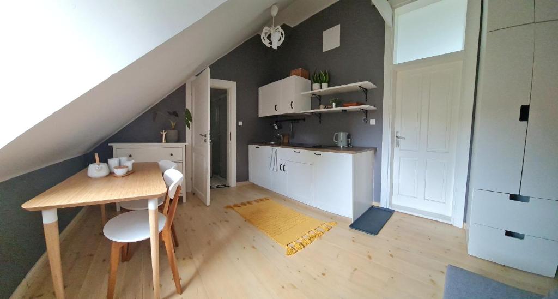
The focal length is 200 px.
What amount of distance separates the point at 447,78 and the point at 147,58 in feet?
9.74

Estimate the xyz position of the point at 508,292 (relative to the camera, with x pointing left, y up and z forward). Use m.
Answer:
(-1.15, -0.71, 0.97)

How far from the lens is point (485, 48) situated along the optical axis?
160cm

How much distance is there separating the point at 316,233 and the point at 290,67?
3.15 m

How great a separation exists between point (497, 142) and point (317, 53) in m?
2.69

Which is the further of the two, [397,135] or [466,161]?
[397,135]

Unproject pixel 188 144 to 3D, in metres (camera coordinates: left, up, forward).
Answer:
(1.58, 0.08, 3.41)

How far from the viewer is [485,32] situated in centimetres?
170

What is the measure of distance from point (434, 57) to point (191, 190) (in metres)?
4.01

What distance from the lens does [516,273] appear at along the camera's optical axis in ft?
4.89

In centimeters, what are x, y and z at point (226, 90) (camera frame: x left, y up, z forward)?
(112, 126, 417)

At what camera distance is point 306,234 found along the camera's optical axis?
6.70 ft

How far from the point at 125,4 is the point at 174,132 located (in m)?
2.50

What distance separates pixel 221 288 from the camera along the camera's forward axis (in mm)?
1319

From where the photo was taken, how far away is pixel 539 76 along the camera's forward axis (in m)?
1.41

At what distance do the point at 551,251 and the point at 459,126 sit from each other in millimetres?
1270

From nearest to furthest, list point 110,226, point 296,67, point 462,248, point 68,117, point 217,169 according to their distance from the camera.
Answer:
point 68,117, point 110,226, point 462,248, point 296,67, point 217,169

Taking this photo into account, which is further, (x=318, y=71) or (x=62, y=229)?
(x=318, y=71)

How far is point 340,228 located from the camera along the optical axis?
2.17 m

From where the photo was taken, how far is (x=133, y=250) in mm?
1729

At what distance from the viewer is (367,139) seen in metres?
2.82

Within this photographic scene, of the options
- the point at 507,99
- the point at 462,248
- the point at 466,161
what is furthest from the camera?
the point at 466,161

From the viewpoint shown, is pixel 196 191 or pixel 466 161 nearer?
pixel 466 161
